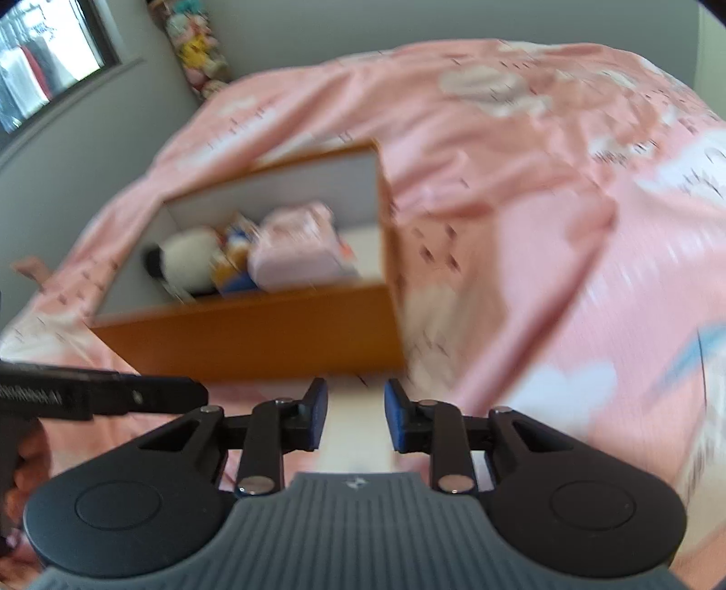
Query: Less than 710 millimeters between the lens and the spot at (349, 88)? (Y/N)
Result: Y.
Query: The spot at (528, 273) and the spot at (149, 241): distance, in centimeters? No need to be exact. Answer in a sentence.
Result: The distance from the spot at (528, 273) to the spot at (149, 241) is 41 centimeters.
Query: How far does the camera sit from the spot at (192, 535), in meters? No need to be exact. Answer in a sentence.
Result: In camera coordinates, the spot at (192, 535) has a depth of 0.04 meters.
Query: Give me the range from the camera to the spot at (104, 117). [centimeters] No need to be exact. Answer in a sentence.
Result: The camera sees the spot at (104, 117) at a depth of 110 centimeters.
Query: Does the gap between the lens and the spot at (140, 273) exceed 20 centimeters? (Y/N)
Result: Y.
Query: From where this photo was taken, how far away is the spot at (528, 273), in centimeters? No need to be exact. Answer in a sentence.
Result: Along the camera's viewing axis, the spot at (528, 273) is 21 centimeters out.
